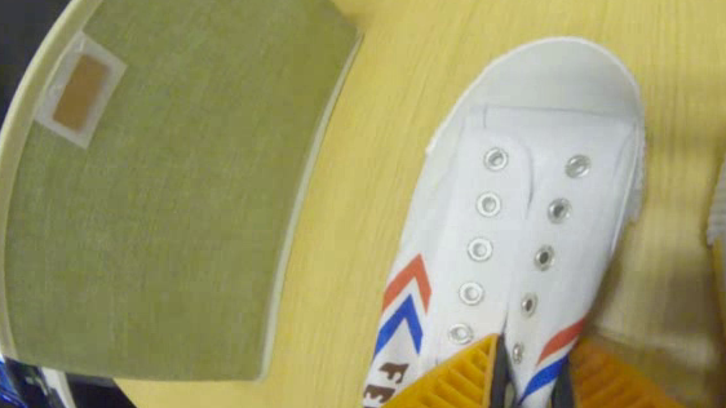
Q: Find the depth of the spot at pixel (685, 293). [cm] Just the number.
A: 12.7
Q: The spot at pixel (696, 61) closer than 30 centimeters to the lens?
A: Yes
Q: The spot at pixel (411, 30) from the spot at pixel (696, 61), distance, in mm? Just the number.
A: 172
